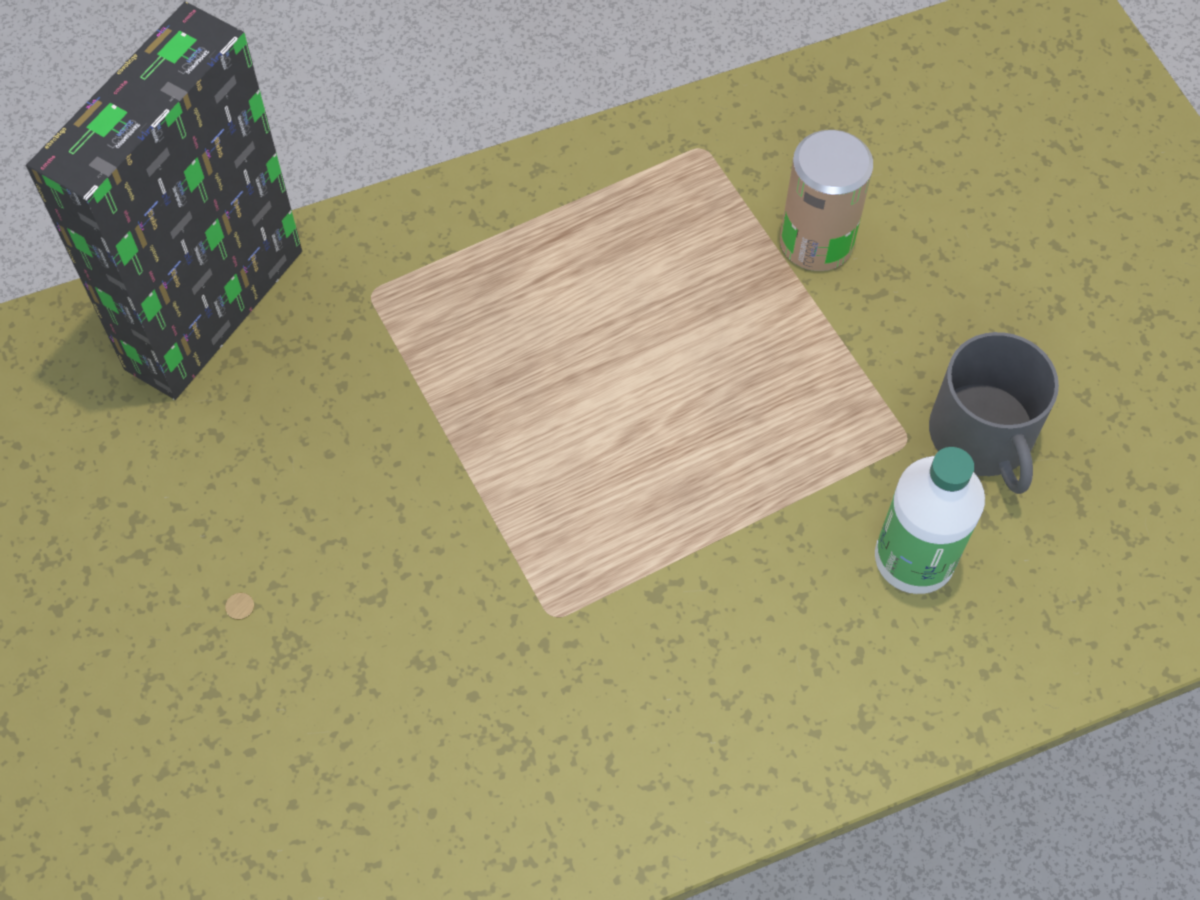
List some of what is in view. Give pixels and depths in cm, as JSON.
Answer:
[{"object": "mug", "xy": [997, 395], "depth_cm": 144.2}, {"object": "can", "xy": [825, 199], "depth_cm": 140.5}]

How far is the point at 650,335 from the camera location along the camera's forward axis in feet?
4.828

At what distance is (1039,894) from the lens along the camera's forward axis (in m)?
1.984

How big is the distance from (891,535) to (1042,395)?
192 mm

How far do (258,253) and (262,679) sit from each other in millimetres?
364

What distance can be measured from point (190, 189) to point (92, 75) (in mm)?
1364

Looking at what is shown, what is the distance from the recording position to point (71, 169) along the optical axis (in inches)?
47.06

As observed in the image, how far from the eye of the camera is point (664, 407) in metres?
1.439

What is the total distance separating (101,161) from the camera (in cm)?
119.9

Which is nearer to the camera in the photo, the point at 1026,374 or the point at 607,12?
the point at 1026,374

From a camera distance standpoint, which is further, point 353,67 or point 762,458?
point 353,67

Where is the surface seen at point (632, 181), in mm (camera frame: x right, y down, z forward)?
(30, -244, 1547)

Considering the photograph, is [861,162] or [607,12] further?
[607,12]

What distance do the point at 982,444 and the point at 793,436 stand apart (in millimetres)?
157

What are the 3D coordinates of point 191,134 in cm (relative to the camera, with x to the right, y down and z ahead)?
(-30.2, -23.3, 126.0)

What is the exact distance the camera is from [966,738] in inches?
51.46

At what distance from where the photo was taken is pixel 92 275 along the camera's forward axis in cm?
130.4

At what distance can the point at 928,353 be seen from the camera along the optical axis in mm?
1465
